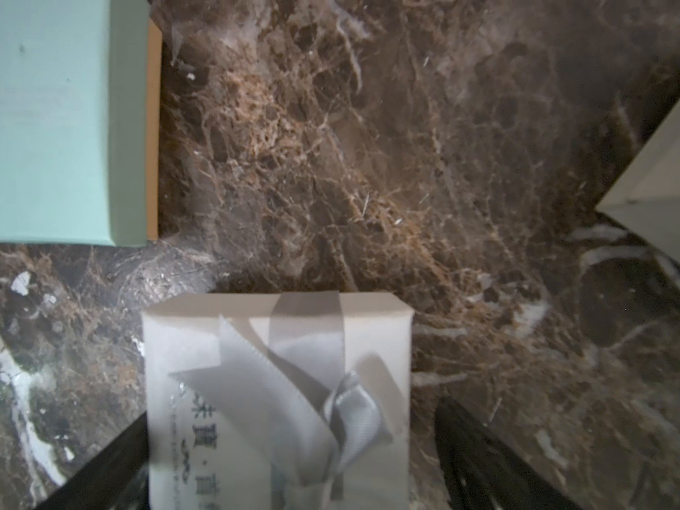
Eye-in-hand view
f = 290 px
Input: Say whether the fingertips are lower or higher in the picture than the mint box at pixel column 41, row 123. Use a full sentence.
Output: In the picture, the fingertips appear lower than the mint box at pixel column 41, row 123.
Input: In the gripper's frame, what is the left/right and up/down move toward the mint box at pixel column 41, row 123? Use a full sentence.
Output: The horizontal and vertical correction to target the mint box at pixel column 41, row 123 is 8.1 cm to the left and 8.2 cm up.
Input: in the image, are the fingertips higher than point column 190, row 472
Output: Yes.
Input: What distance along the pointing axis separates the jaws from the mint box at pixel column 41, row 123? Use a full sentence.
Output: Measured along the approach axis, the fingertips are short of the mint box at pixel column 41, row 123 by 3.1 cm.
